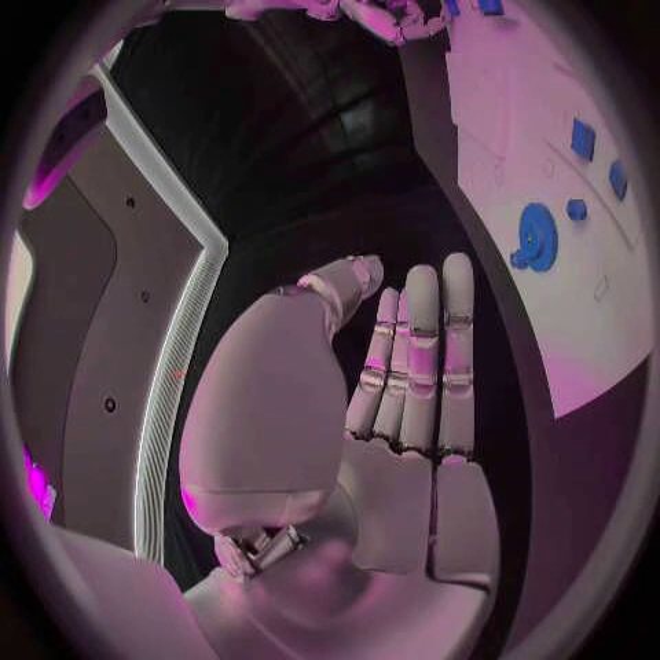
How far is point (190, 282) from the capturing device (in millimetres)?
1323

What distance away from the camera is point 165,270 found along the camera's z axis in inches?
45.05

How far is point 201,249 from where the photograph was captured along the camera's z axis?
1410mm
